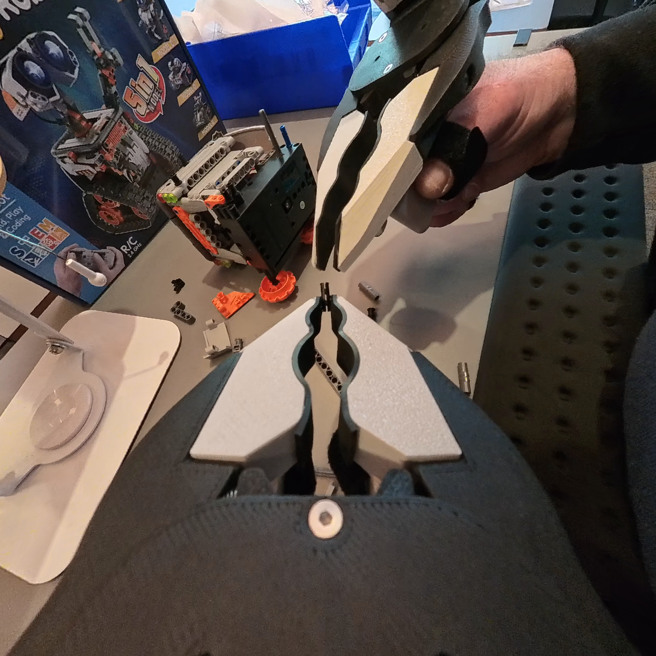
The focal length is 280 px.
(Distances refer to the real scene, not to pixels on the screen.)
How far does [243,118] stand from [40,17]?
11.14 inches

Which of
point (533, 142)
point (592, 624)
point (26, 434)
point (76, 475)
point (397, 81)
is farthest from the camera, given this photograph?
point (26, 434)

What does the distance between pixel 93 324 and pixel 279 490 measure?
0.958 ft

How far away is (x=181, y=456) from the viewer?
63 millimetres

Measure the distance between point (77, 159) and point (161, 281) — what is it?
0.14 metres

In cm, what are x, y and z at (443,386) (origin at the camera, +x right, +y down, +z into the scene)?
(3.4, 1.7, 8.1)

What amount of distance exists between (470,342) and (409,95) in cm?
17.7

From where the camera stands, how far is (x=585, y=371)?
18.7 cm

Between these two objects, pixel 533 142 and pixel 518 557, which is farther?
pixel 533 142

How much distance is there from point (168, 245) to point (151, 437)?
0.37 meters

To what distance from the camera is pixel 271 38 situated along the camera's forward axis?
0.37 meters

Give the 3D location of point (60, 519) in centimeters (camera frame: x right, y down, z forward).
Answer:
(-22.0, 15.8, 22.7)

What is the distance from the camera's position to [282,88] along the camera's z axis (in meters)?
0.43

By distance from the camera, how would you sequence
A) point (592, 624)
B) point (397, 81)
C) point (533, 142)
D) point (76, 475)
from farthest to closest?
point (76, 475) → point (533, 142) → point (397, 81) → point (592, 624)

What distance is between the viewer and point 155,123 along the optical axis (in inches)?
13.14

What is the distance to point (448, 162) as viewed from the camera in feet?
0.48

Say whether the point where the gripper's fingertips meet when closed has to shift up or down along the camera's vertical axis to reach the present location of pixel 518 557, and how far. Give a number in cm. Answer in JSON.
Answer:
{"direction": "down", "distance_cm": 5.3}

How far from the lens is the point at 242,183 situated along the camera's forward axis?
25.4cm

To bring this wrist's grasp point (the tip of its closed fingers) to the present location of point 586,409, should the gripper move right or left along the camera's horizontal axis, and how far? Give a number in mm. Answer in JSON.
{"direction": "right", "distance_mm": 166}

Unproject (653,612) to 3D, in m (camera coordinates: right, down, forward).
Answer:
(0.158, 0.138, 0.134)

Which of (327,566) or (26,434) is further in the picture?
(26,434)

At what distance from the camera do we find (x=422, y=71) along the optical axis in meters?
0.14

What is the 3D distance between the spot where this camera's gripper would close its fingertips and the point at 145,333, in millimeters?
248

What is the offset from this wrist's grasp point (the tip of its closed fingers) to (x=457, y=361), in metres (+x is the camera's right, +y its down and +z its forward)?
(0.106, 0.043, 0.075)

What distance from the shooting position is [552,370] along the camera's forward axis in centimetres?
19.1

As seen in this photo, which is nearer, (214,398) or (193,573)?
(193,573)

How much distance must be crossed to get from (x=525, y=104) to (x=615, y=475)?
0.22 m
